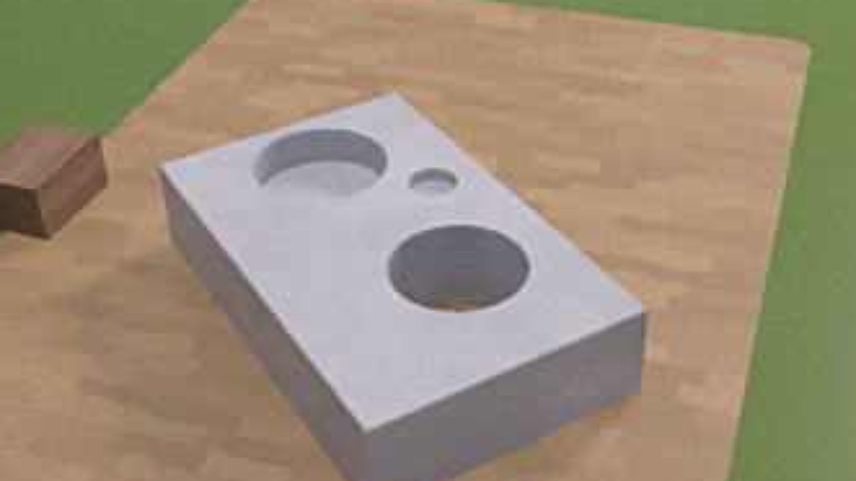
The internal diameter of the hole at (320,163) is 4.7 cm.
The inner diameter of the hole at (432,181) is 1.7 cm.
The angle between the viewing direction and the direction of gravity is 54°.
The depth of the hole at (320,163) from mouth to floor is 1.4 cm.
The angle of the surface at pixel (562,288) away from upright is 90°.
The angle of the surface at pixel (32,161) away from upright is 90°.
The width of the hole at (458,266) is 4.4 cm.
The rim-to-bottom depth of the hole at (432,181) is 0.5 cm.
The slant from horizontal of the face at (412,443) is 90°.
